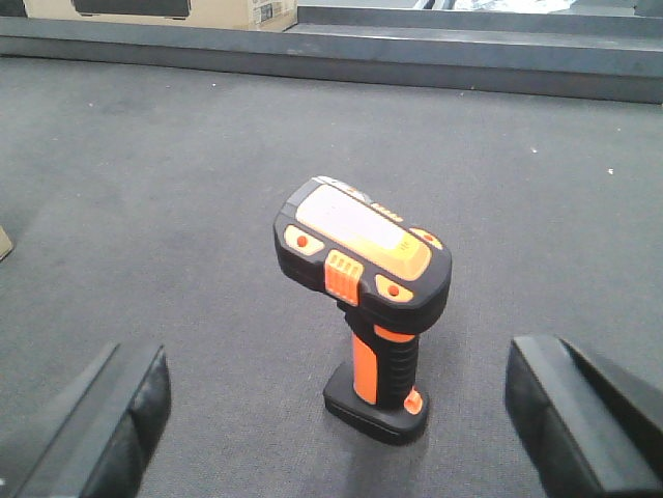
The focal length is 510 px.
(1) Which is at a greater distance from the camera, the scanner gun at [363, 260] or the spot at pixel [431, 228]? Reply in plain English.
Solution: Seen from the camera, of the scanner gun at [363, 260] and the spot at pixel [431, 228] the further one is the spot at pixel [431, 228].
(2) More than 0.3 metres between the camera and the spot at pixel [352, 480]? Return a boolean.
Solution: true
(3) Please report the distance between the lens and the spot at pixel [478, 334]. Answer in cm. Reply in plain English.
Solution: From the lens, the spot at pixel [478, 334] is about 45.5 centimetres away.
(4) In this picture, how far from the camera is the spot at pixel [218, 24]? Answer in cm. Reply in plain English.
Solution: The distance between the lens and the spot at pixel [218, 24] is 90.8 centimetres.
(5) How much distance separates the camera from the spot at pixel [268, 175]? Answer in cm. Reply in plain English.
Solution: The z-distance from the camera to the spot at pixel [268, 175] is 67.0 centimetres.
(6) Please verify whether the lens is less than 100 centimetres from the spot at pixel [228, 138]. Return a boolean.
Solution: true
